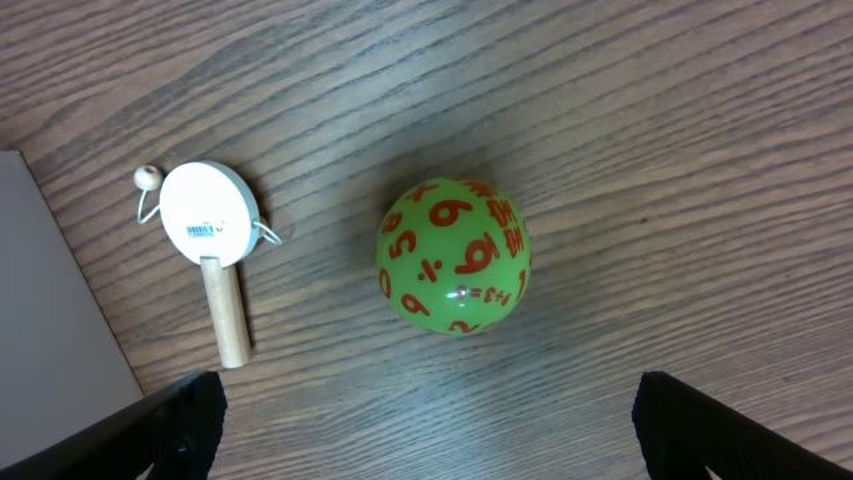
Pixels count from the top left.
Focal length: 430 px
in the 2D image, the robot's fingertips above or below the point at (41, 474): Above.
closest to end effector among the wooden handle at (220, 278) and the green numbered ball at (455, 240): The green numbered ball.
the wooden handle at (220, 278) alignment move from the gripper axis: 9.7 cm left, 3.2 cm down.
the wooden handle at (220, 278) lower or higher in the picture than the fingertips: Higher.
